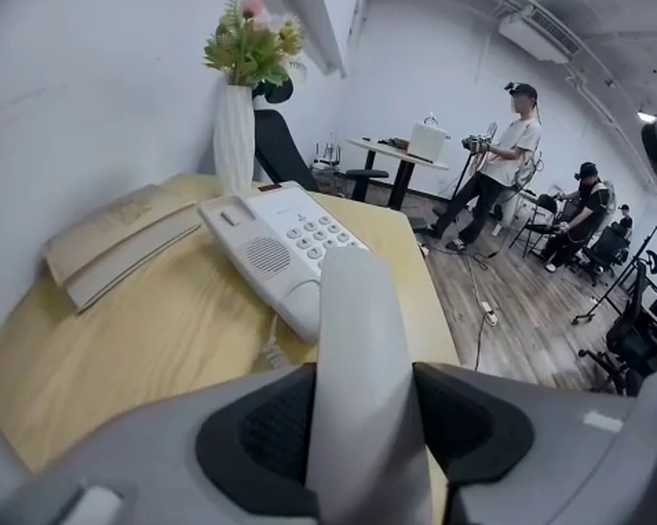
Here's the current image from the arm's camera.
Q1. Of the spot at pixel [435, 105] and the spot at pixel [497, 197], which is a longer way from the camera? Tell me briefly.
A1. Farther: the spot at pixel [435, 105]

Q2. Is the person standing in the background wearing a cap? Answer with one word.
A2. Yes

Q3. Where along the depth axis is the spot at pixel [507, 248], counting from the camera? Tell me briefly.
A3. Estimated at 2.17 m.

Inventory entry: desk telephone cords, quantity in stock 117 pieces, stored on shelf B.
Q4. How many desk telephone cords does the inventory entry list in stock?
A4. The entry lists 117 pieces in stock.

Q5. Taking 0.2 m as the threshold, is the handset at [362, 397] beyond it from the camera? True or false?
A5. false

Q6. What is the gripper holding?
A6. The gripper is holding a white telephone handset.

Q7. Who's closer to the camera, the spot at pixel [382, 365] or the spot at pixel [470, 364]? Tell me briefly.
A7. The spot at pixel [382, 365] is closest.

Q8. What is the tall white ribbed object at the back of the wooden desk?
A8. It is a vase with flowers in it.

